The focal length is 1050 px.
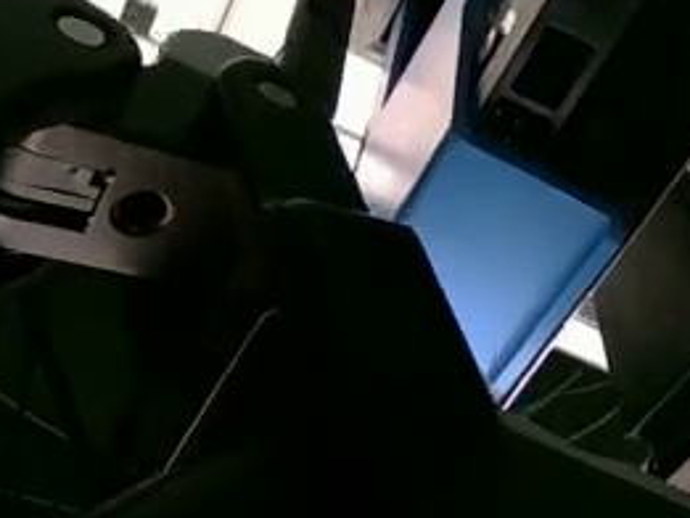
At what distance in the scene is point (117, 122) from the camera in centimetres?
10.8

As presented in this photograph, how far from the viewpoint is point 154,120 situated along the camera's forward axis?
11.2 cm

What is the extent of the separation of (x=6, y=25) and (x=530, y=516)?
0.066m

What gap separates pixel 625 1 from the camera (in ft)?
0.326

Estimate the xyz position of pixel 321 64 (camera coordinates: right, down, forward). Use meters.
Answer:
(-0.003, -0.025, 0.134)

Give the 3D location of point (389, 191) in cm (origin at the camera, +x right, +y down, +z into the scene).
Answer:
(0.6, -0.8, 12.7)

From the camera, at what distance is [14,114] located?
0.093 m

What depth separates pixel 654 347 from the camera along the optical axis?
13.9 cm

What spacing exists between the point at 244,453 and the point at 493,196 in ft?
0.137

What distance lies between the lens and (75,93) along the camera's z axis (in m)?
0.100

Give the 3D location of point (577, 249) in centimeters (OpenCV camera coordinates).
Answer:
(2.5, -0.1, 11.0)

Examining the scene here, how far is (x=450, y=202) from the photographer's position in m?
0.109

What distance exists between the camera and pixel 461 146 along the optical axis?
10.5 cm

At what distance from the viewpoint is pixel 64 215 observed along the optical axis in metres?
0.108
